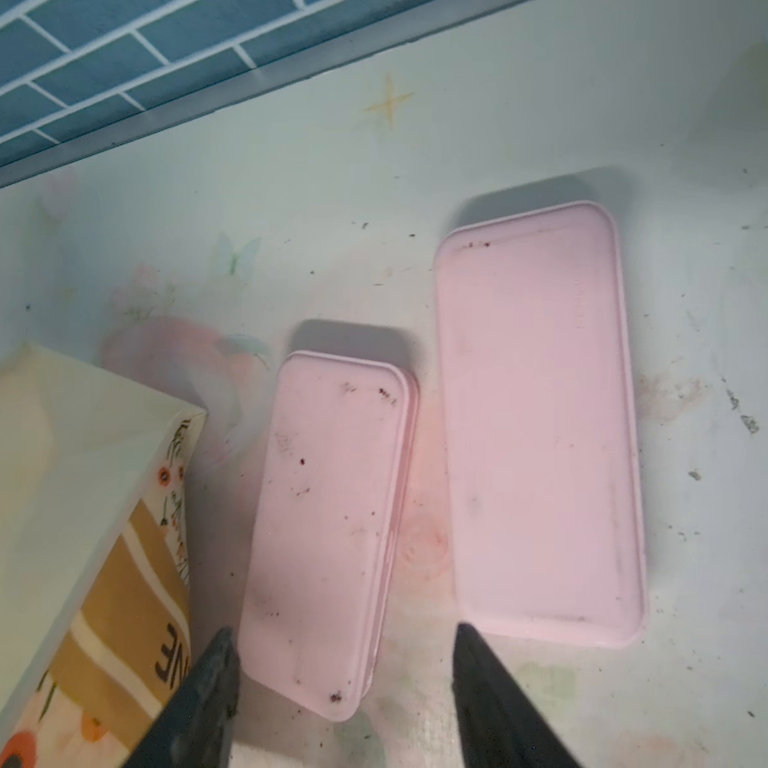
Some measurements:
Question: Does the width of the narrow pink pencil case at <333, 519> exceed 4 cm? Return a boolean.
Answer: true

Question: How do the wider pink case at <539, 426> and the narrow pink pencil case at <333, 519> compare, which is closer to the camera?
Answer: the wider pink case

Question: Judging from the image, how far is the narrow pink pencil case at <333, 519> from the wider pink case at <539, 426>?
Answer: 12.4 cm

